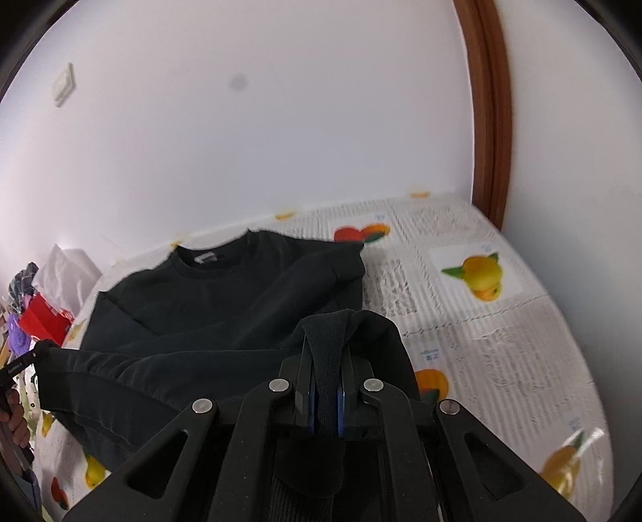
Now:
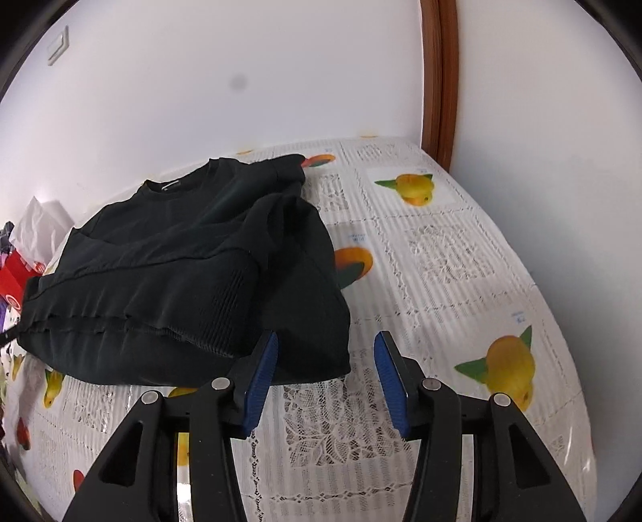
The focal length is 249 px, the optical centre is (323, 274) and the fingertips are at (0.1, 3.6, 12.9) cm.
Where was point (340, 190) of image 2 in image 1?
[404, 283]
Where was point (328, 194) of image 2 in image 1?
[392, 289]
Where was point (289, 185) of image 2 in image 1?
[349, 285]
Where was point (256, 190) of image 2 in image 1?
[312, 297]
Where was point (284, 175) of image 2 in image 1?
[344, 275]
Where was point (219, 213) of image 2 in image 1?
[271, 325]
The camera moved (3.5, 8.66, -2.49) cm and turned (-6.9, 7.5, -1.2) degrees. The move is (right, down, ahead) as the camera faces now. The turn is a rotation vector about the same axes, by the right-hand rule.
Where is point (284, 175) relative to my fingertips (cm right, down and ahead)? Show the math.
Same point in image 1: (344, 275)
Lens distortion: too large to triangulate
Depth by eye ≈ 28.6 cm
Right of the camera ≈ -4.8 cm
Down from the camera ≈ -12.1 cm
Offset = (right, down, depth) - fingertips = (-4.8, -12.1, 28.6) - (0.1, 3.6, 12.9) = (-4.9, -15.7, 15.7) cm
If I closed now, would that point be between the fingertips? no
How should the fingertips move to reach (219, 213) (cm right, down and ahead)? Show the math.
Same point in image 1: (271, 325)
Lens distortion: too large to triangulate
Depth by eye ≈ 24.9 cm
Right of the camera ≈ -11.4 cm
Down from the camera ≈ -6.7 cm
Offset = (right, down, depth) - fingertips = (-11.4, -6.7, 24.9) - (0.1, 3.6, 12.9) = (-11.5, -10.3, 12.0) cm
If I closed now, would that point be between the fingertips? no
